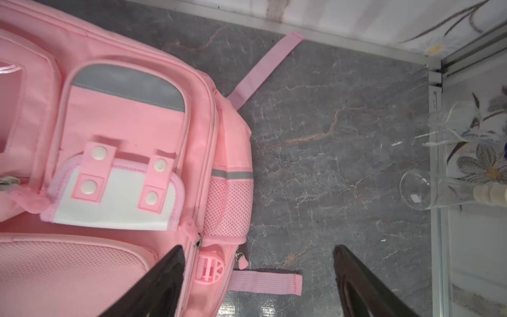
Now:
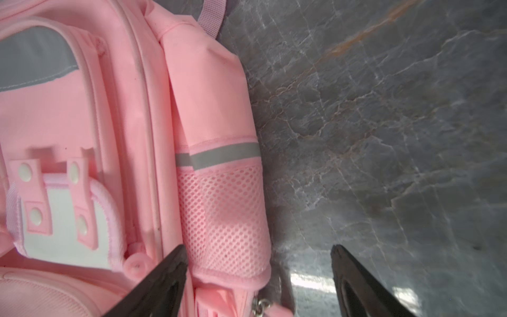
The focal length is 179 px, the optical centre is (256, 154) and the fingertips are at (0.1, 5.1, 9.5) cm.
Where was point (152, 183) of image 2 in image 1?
[202, 182]
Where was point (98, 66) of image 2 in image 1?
[190, 113]
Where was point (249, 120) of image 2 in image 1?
[251, 160]
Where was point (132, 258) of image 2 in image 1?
[188, 220]
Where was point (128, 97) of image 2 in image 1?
[199, 133]
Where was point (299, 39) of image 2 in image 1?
[276, 130]
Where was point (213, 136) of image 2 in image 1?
[241, 165]
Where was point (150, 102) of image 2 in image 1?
[212, 140]
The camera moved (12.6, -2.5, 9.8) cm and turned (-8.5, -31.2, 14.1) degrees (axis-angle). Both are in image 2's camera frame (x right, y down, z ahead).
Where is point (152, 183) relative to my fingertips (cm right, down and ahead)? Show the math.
Match in image 1: (202, 182)
Lens distortion: small
Corrected for the turn = (202, 182) rotated by (8.5, 31.2, -14.1) degrees = (306, 155)
Shift in x = 306 - 152 = 154 px
Pixels from centre = 306 - 256 = 50 px
Depth = (focal length × move right - pixels from centre × move ahead) / shift = (179 × 12.6 - 50 × 9.8) / 154 = (2255.4 - 490) / 154 = 1765.4 / 154 = 11.5 cm
Right of the camera ≈ -6.7 cm
Down from the camera ≈ 1.7 cm
Offset = (right, down, depth) - fingertips = (-6.7, 1.7, 11.5) - (0.1, 5.1, 9.5) = (-6.8, -3.4, 2.0) cm
Between the fingers? no
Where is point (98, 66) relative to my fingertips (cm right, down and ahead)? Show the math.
Match in image 1: (190, 113)
Lens distortion: small
Corrected for the turn = (190, 113) rotated by (8.5, 31.2, -14.1) degrees = (278, 92)
Shift in x = 278 - 98 = 180 px
Pixels from centre = 278 - 256 = 22 px
Depth = (focal length × move right - pixels from centre × move ahead) / shift = (179 × 12.6 - 22 × 9.8) / 180 = (2255.4 - 215.6) / 180 = 2039.8 / 180 = 11.3 cm
Right of the camera ≈ -10.0 cm
Down from the camera ≈ -5.2 cm
Offset = (right, down, depth) - fingertips = (-10.0, -5.2, 11.3) - (0.1, 5.1, 9.5) = (-10.1, -10.3, 1.8) cm
Between the fingers? no
